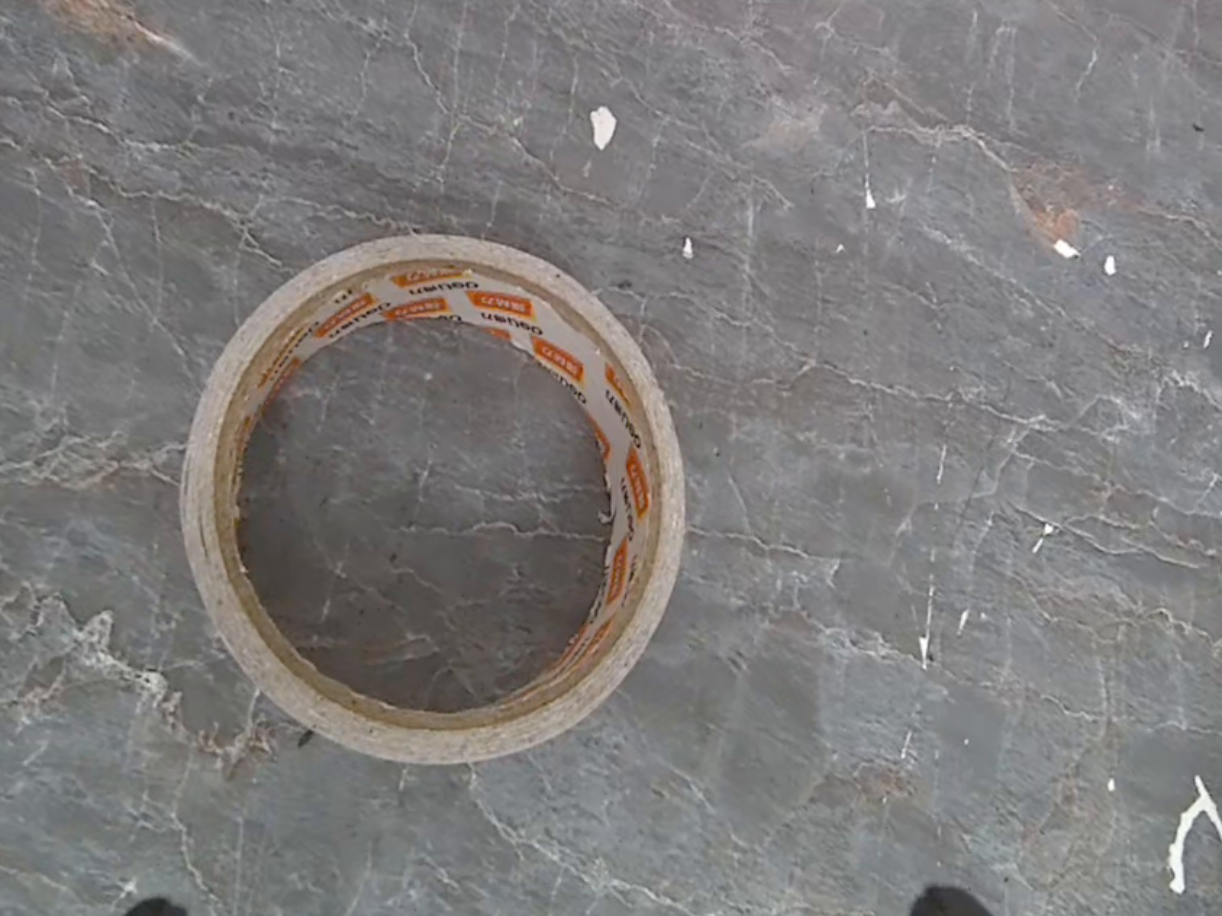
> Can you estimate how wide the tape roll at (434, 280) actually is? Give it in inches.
3.5
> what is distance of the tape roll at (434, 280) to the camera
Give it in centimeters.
19.3
